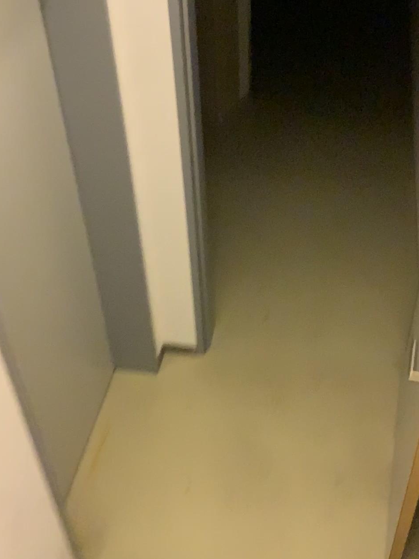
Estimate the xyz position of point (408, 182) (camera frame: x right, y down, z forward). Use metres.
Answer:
(1.20, -0.58, 4.20)

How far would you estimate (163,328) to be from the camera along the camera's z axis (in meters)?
3.13

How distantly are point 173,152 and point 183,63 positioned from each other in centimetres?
33

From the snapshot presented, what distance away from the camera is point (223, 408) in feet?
10.0

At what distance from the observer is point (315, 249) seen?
3.80 metres

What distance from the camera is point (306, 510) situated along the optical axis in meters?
2.67

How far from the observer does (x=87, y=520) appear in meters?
2.66

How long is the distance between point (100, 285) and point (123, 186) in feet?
1.71

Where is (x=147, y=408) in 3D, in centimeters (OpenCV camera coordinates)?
(-27, 55, 307)

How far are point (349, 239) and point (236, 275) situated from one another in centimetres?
68

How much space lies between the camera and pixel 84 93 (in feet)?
7.53

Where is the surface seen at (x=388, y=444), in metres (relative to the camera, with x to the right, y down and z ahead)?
(0.72, 0.66, 2.83)

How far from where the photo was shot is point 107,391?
315 cm

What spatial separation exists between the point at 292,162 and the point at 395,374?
5.83 ft

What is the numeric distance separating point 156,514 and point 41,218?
3.89 feet

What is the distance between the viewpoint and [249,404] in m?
3.06

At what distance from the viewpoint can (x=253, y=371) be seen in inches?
126
